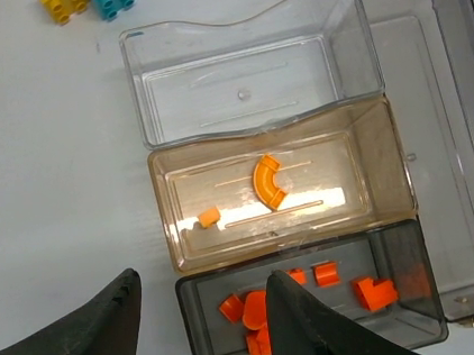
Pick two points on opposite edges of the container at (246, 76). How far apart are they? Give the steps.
True size ≈ 17.4 cm
Edges: (134, 94), (370, 39)
Apparent size = √((370 − 134)² + (94 − 39)²) = 242 px
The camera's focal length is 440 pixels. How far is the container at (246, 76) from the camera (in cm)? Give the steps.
Distance from the camera = focal length × true size ÷ apparent size = 440 × 17.4 ÷ 242 = 31.6 cm
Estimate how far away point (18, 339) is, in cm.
32.9
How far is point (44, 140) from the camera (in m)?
0.339
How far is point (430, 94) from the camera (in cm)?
34.9
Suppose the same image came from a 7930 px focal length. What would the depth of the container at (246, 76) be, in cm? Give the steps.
Distance from the camera = focal length × true size ÷ apparent size = 7930 × 17.4 ÷ 242 = 570.2 cm
